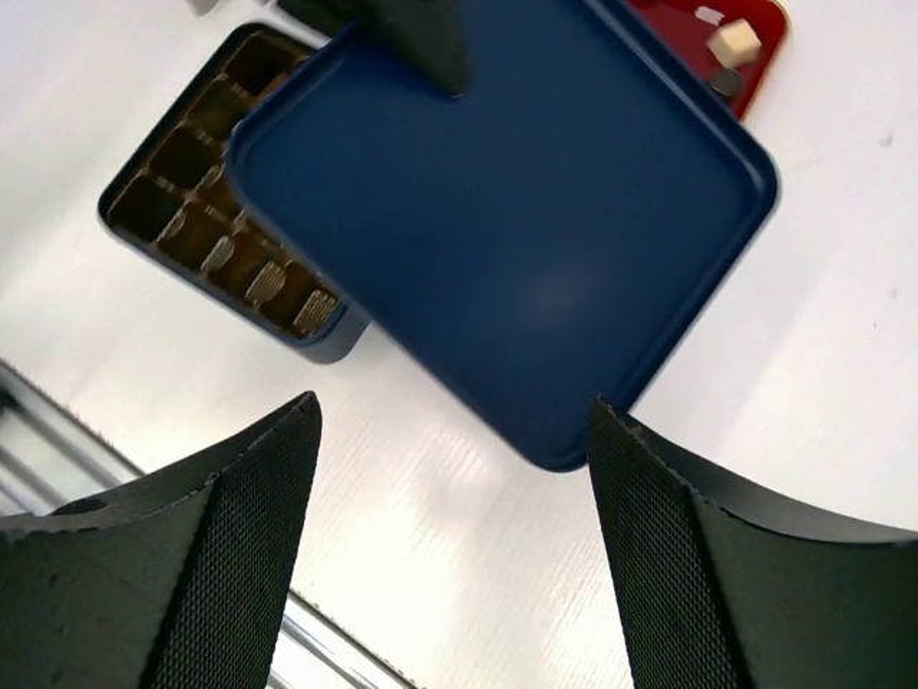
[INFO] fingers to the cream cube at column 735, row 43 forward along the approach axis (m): 0.36
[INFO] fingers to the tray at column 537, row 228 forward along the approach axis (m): 0.11
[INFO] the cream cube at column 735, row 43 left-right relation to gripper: right
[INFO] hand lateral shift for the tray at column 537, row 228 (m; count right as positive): 0.03
